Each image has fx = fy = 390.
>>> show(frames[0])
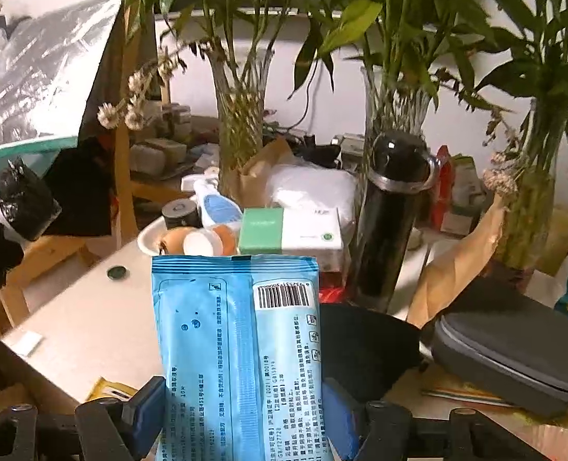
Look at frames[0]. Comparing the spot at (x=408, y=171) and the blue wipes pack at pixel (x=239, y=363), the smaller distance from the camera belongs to the blue wipes pack at pixel (x=239, y=363).
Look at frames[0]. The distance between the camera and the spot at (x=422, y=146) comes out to 15.2 inches.
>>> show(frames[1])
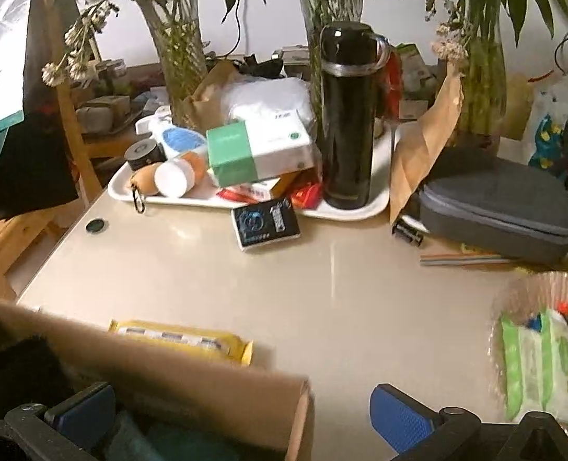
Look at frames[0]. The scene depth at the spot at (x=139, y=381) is 15.7 inches.
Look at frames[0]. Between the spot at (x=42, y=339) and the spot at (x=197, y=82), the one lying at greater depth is the spot at (x=197, y=82).
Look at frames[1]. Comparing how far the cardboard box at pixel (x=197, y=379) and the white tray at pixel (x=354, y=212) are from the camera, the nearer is the cardboard box.
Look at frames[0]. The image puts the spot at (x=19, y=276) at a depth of 25.3 inches.
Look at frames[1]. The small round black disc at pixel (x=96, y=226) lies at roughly 21.6 inches from the camera.
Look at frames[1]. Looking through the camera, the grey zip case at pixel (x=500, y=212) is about 15.5 inches away.
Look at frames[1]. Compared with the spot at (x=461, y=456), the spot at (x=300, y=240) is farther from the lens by 16.7 inches.
